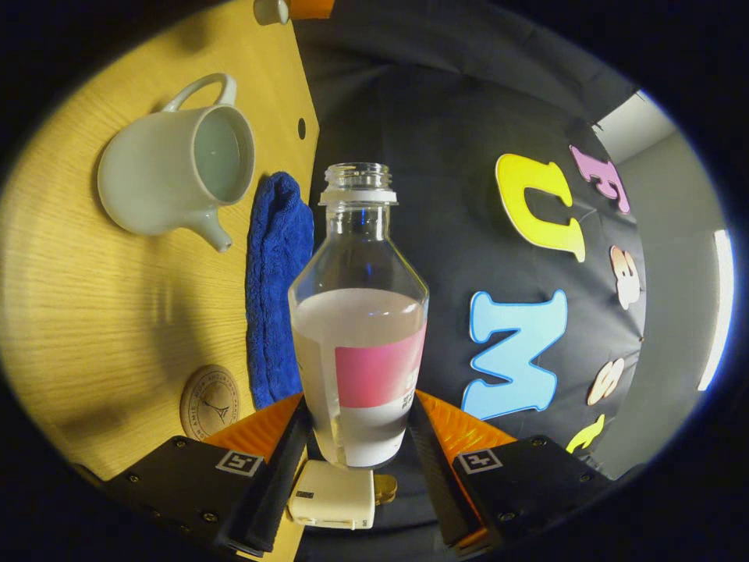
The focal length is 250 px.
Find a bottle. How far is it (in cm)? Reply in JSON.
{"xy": [357, 289], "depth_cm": 8.4}
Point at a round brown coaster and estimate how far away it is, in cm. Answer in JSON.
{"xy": [208, 404], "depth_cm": 15.1}
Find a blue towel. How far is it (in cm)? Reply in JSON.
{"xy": [281, 231], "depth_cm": 27.6}
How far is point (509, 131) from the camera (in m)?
0.48
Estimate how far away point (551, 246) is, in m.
0.46
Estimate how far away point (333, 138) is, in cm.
52.6
